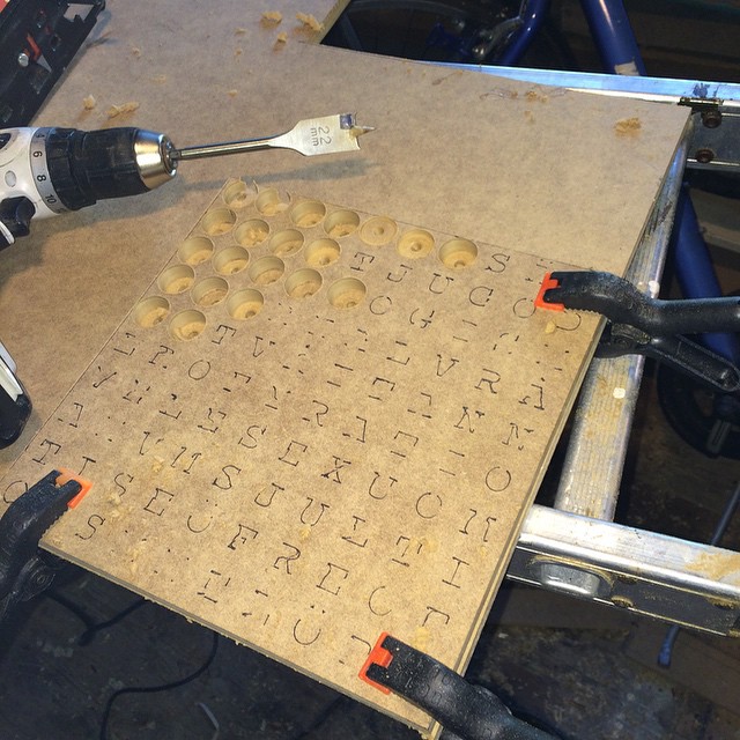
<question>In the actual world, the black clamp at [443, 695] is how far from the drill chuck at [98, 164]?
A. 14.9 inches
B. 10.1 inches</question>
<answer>A</answer>
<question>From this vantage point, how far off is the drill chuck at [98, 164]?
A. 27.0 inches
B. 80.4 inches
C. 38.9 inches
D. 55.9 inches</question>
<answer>A</answer>
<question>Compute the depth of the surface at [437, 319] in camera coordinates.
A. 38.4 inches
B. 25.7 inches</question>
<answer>B</answer>
